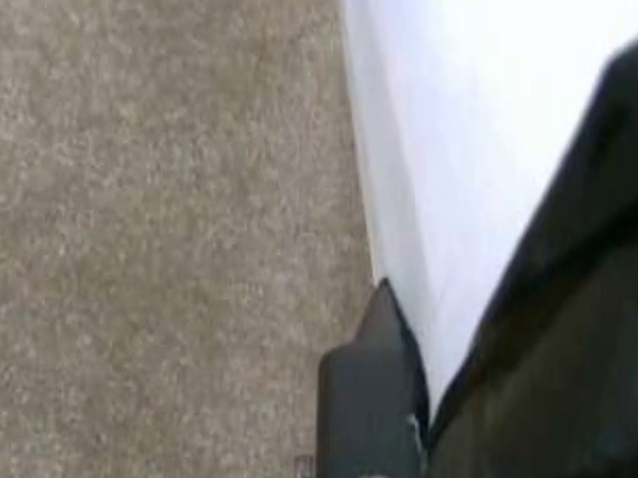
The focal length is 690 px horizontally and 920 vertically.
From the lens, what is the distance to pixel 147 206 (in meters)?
0.329

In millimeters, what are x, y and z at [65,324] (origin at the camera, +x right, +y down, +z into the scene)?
(-110, 28, 301)

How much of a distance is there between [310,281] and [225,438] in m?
0.077

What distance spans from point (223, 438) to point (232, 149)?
0.110m

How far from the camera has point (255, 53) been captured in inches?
14.78

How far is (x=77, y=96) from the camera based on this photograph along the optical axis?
0.327 metres

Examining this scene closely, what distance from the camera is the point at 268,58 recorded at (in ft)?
1.241

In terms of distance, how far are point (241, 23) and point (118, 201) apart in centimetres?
10.3

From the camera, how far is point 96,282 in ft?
1.018

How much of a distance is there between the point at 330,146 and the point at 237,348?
4.06 inches

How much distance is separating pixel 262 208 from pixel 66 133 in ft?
0.315

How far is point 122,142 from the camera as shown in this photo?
331mm

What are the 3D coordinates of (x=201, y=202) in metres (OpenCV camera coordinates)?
(-0.058, -0.013, 0.342)

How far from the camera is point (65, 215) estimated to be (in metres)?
0.312

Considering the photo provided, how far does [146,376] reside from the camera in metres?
0.311

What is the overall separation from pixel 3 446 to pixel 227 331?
0.344 feet

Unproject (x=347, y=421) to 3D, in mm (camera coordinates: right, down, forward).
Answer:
(5, 22, 109)

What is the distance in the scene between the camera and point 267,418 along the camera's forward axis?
0.332 metres
